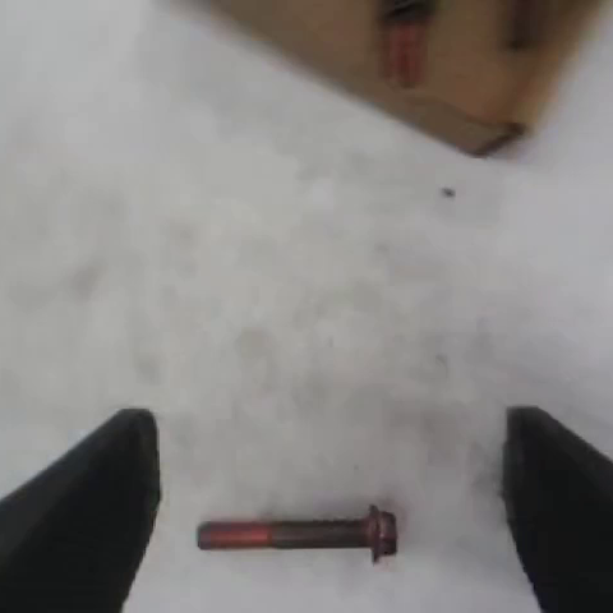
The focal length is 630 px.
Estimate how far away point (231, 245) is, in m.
0.25
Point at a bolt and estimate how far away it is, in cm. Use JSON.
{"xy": [296, 531], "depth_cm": 24.3}
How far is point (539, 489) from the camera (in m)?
0.10
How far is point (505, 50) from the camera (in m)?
0.25
